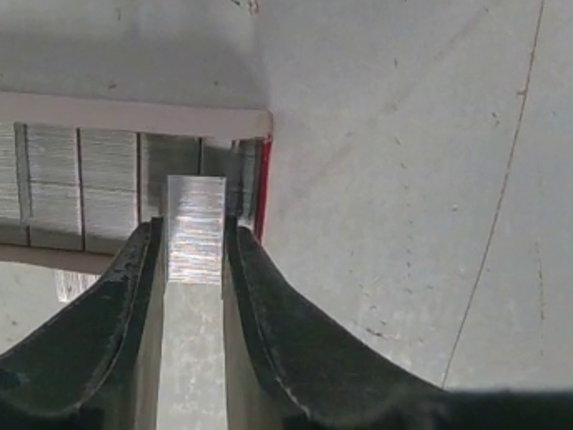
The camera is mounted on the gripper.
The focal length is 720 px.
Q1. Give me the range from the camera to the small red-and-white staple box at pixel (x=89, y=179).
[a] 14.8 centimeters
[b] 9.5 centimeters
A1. a

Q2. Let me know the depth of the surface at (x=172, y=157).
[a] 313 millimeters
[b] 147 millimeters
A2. b

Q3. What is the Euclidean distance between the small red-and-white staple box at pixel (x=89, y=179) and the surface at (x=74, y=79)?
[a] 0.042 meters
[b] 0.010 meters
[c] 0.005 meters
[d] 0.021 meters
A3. d

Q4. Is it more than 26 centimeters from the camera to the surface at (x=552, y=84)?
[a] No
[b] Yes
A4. a

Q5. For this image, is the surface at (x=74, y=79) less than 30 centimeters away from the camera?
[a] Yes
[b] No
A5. a

